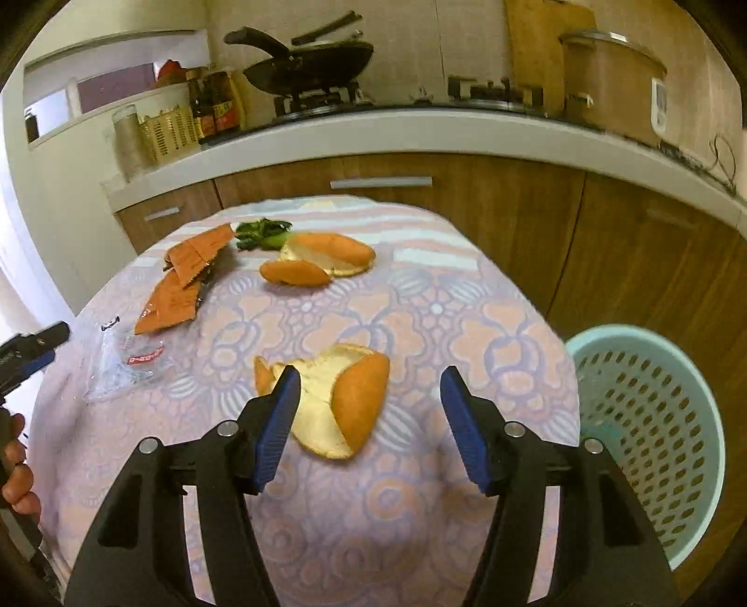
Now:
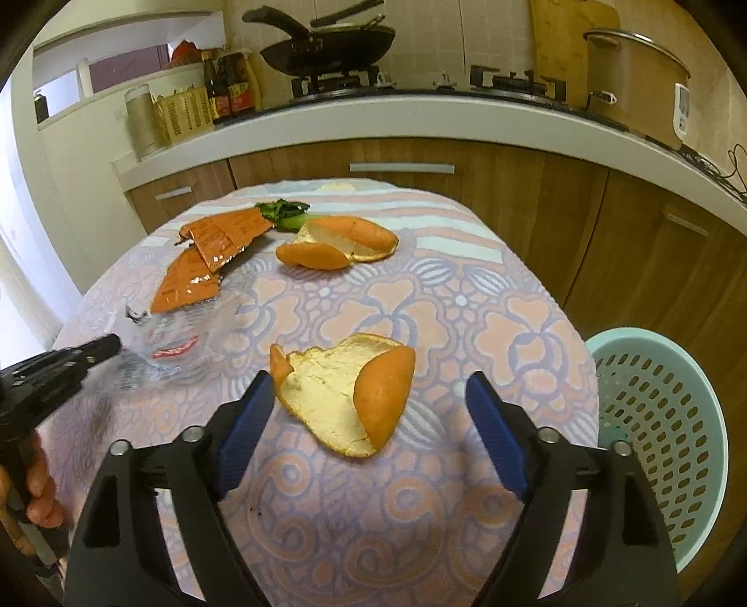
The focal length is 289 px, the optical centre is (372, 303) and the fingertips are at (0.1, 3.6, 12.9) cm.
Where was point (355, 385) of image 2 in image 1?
[333, 392]
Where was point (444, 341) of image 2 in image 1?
[420, 348]
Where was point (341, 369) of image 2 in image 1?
[322, 378]
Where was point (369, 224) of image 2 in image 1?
[348, 240]
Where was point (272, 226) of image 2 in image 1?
[256, 244]
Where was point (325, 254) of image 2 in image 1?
[306, 270]
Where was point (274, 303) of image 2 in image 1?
[259, 319]
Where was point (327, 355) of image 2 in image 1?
[308, 365]
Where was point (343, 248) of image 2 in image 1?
[323, 264]
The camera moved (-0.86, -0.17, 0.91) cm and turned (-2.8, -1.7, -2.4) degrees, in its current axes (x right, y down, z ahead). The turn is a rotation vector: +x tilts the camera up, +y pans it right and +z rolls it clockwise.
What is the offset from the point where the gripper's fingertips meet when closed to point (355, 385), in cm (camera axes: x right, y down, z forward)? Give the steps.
Match in image 1: (333, 392)
Lens distortion: too large to triangulate
Estimated depth ≈ 11.7 cm
Right of the camera = (x - centre x) × depth / focal length = (355 - 372) × 11.7 / 289 = -0.7 cm
Down from the camera = (y - centre y) × depth / focal length = (385 - 303) × 11.7 / 289 = 3.3 cm
From the fingertips = (right, down, depth) - fingertips = (-0.7, 3.3, 11.7) - (0.1, 3.6, 12.9) = (-0.8, -0.3, -1.2) cm
Between the fingers? yes
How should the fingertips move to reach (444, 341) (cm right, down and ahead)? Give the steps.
Match in image 1: (420, 348)
Lens distortion: small
Without the rotation = (420, 348) rotated by (2.8, 1.7, 2.4) degrees = (427, 336)
Shift in x = 427 - 444 = -17 px
Pixels from centre = 427 - 372 = 55 px
Depth = (focal length × move right - pixels from centre × move ahead) / shift = (289 × (-0.86) - 55 × 0.91) / (-17) = (-248.54 - 50.05) / (-17) = -298.59 / (-17) = 17.6 cm
Right of the camera = (x - centre x) × depth / focal length = (444 - 372) × 17.6 / 289 = 4.4 cm
Down from the camera = (y - centre y) × depth / focal length = (341 - 303) × 17.6 / 289 = 2.3 cm
From the fingertips = (right, down, depth) - fingertips = (4.4, 2.3, 17.6) - (0.1, 3.6, 12.9) = (4.3, -1.3, 4.7) cm
Between the fingers? no
